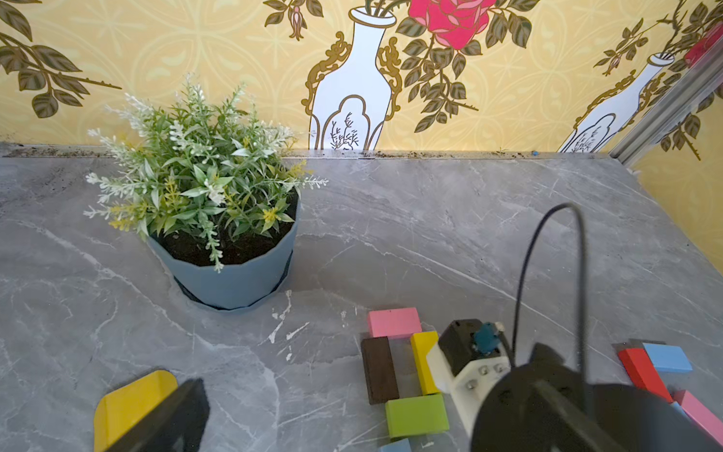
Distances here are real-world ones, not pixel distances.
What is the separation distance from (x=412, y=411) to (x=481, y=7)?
1.588ft

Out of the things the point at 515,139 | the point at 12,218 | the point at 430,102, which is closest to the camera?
the point at 12,218

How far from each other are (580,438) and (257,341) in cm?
32.9

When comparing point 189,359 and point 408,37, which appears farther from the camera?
point 408,37

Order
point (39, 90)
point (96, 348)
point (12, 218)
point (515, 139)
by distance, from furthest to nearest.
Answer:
point (515, 139), point (39, 90), point (12, 218), point (96, 348)

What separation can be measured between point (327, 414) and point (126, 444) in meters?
0.29

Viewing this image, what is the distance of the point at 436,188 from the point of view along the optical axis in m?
0.55

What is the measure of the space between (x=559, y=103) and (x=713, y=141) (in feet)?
1.01

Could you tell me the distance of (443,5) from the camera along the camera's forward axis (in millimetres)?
428

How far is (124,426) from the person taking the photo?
0.912 ft

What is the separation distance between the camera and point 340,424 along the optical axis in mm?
327

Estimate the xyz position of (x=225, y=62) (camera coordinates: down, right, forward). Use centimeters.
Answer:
(-20.3, -17.9, 41.8)

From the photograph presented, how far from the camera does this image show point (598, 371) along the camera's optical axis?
1.358ft

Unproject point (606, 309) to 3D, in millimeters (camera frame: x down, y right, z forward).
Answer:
(112, 352, 474)

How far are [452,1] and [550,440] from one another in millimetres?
482

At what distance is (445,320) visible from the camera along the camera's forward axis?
0.41 m

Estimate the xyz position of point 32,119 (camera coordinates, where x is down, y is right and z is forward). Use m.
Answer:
(-0.133, -0.435, 0.420)

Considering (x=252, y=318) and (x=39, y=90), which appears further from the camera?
(x=39, y=90)

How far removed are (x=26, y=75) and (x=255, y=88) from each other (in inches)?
10.31

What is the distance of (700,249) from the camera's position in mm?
660

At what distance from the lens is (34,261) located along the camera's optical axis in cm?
34.9

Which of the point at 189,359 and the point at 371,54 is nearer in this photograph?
the point at 189,359

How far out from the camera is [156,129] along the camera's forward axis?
0.767ft
